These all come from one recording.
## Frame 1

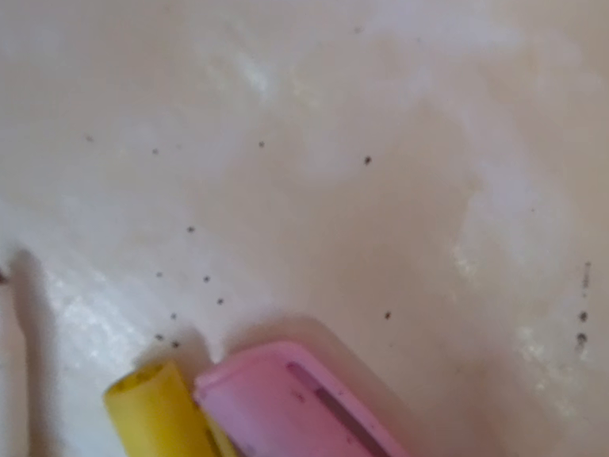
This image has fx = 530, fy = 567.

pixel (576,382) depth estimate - 8.7 cm
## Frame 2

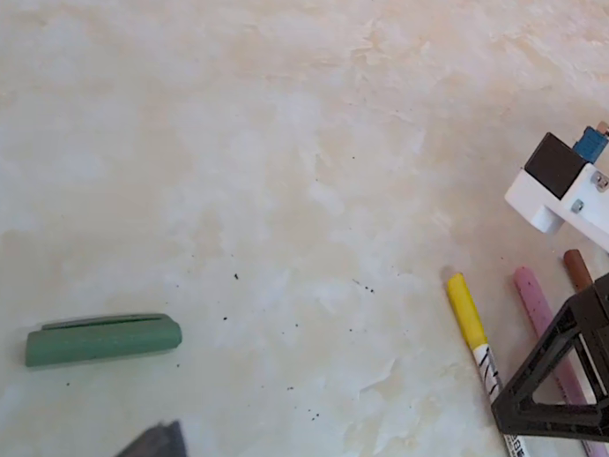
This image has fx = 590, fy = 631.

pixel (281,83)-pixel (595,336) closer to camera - Pixel (595,336)
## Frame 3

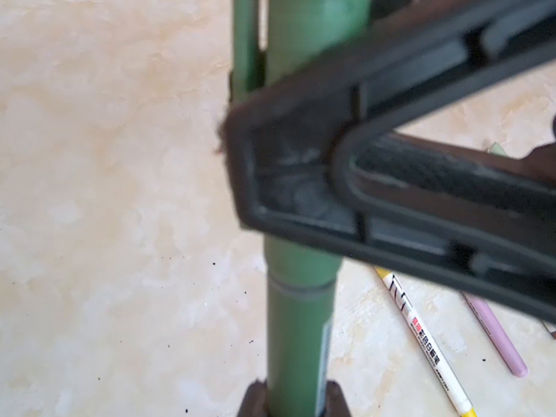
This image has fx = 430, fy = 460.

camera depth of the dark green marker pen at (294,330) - 7.8 cm
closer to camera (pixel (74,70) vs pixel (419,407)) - Pixel (419,407)
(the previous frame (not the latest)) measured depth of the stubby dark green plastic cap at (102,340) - 30.3 cm
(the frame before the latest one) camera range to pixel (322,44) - 44.4 cm
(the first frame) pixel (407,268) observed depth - 8.7 cm
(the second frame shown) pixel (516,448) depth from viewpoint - 32.2 cm
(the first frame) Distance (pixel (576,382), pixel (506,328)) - 1.6 cm
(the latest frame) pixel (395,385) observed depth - 30.2 cm
